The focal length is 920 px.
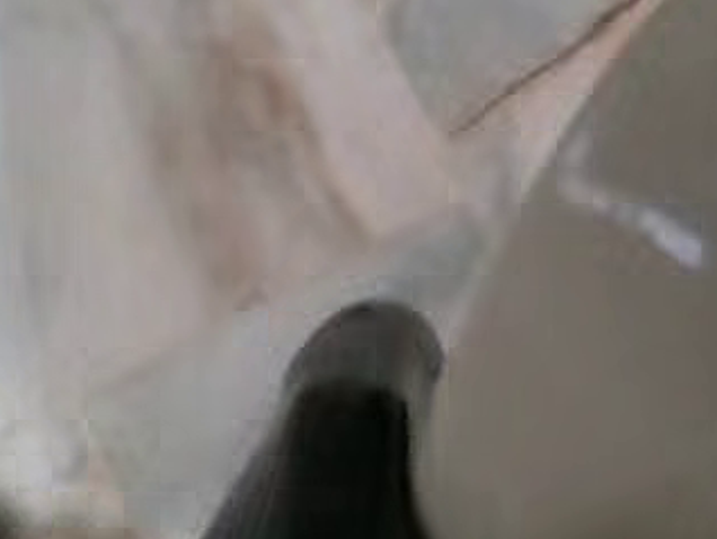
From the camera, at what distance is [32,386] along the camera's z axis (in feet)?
2.187

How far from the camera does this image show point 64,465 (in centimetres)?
66.1

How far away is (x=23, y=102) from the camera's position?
26.89 inches

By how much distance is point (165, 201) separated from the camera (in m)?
0.666

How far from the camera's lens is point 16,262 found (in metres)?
0.673

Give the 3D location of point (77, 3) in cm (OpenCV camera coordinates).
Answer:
(-20.8, -19.7, 68.5)

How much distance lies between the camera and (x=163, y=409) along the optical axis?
2.150 ft

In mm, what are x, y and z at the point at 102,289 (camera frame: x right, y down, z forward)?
(-186, 15, 666)

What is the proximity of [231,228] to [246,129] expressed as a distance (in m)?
0.072

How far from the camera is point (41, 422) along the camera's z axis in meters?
0.664

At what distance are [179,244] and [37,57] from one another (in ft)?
0.583

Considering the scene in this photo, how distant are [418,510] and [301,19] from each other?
24.95 inches

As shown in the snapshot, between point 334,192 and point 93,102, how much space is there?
19.2 cm

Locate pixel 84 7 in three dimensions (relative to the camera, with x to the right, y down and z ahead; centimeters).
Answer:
(-20.3, -19.3, 68.5)

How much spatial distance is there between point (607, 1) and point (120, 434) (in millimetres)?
460

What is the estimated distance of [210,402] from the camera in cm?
65.3

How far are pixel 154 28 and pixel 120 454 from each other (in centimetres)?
31.2

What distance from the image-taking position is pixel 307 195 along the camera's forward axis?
65.4 centimetres
